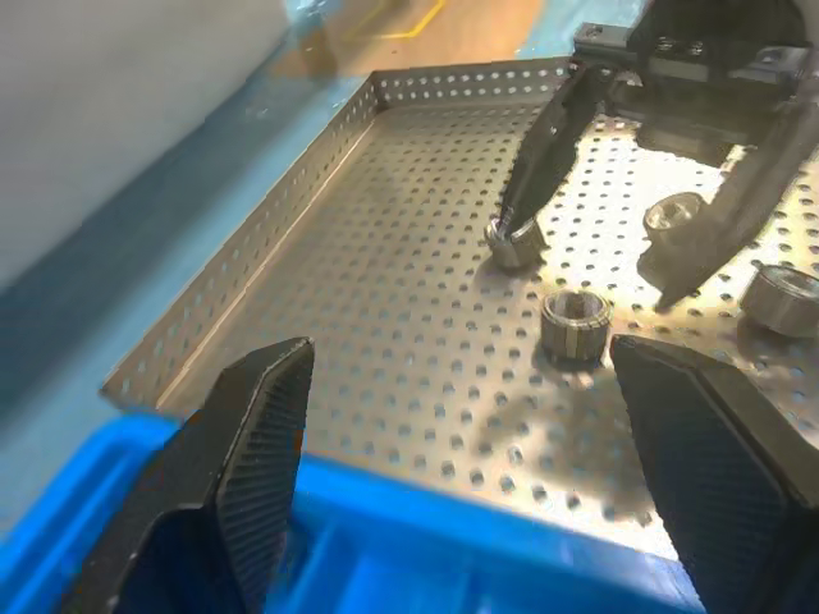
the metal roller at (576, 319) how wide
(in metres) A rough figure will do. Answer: Roughly 0.03m
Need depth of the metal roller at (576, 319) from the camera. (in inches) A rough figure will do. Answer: Roughly 11in
